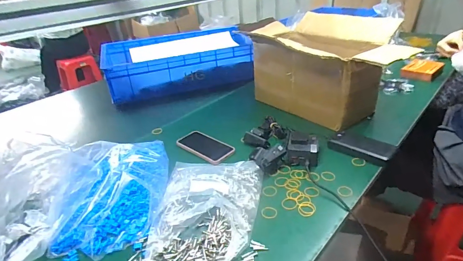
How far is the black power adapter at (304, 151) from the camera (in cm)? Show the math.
Edge pixels: (302, 132), (302, 165)
Real size ≈ 8.2 cm
Size in the image = 165 - 132 = 33 px
Focal length ≈ 310 px
Depth = focal length × real size / size in the image = 310 × 8.2 / 33 = 77.0 cm
